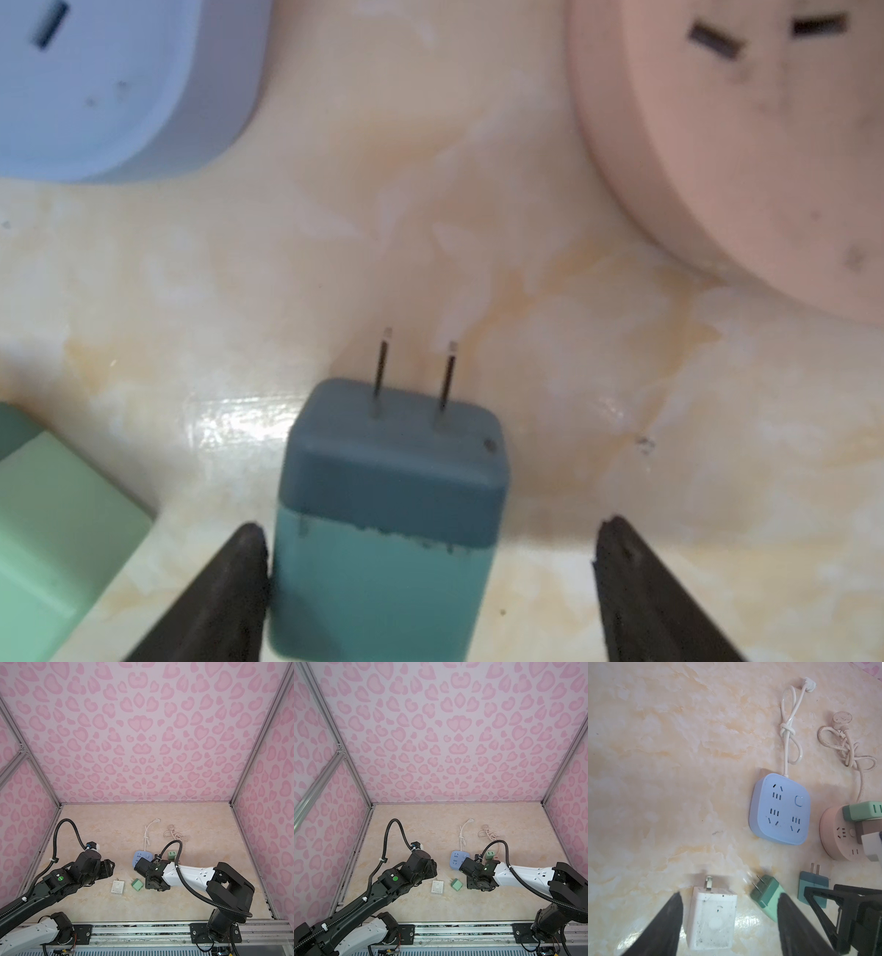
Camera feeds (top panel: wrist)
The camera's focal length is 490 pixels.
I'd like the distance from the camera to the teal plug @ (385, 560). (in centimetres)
8.7 cm.

